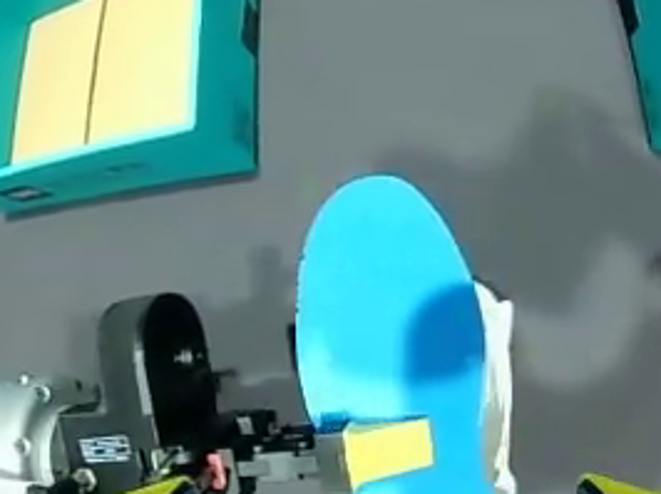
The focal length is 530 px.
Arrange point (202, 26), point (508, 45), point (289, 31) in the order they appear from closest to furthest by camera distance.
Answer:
point (202, 26)
point (508, 45)
point (289, 31)

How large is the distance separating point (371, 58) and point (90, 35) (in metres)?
0.376

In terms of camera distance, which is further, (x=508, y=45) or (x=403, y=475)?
(x=508, y=45)

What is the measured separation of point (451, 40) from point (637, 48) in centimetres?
19.1

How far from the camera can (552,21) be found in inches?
18.81

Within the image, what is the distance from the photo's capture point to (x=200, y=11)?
408mm

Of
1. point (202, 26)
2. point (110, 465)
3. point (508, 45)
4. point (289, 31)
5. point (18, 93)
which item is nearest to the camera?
point (110, 465)

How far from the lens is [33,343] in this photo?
589mm

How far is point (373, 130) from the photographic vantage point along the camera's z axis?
51.0 centimetres

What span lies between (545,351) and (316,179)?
27.4 cm

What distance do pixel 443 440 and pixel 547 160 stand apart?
0.338 metres

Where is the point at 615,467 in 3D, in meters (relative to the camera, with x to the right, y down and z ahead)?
(0.270, 0.209, 0.418)

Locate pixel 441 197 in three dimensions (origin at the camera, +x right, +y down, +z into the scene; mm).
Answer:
(103, -48, 488)

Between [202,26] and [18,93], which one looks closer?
[202,26]

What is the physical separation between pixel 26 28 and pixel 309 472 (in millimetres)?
740

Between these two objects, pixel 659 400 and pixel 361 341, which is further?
pixel 659 400

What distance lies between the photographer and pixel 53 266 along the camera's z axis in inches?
23.19

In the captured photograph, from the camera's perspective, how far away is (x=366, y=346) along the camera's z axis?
0.775ft

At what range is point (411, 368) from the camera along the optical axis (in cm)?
23.0

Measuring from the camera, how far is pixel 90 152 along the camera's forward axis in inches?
16.76

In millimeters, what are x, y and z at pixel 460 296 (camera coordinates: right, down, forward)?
(59, 22, 236)

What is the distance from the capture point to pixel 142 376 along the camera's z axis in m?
0.216

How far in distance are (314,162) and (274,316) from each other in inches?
6.16
